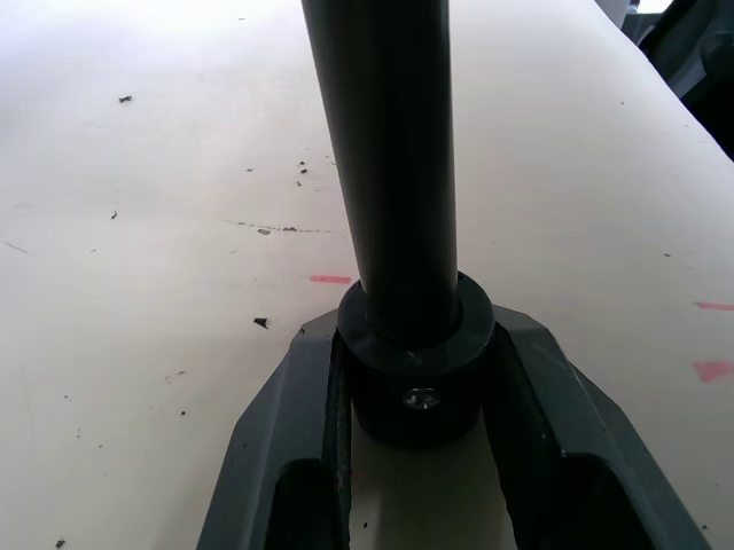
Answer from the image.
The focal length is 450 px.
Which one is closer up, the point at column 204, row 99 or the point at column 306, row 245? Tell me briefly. Looks like the point at column 306, row 245.
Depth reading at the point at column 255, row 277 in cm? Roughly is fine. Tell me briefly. Approximately 13 cm.
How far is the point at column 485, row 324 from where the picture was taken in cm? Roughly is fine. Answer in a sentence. It's 8 cm away.
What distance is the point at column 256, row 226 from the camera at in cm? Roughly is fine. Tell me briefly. Depth: 15 cm.
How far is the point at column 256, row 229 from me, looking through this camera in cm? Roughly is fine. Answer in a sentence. The point at column 256, row 229 sits about 15 cm away.
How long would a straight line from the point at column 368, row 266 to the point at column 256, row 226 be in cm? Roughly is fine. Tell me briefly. About 9 cm apart.
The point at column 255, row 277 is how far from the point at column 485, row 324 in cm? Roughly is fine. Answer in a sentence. That's roughly 8 cm.
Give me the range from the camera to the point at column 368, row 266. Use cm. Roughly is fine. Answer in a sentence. I'd estimate 7 cm.
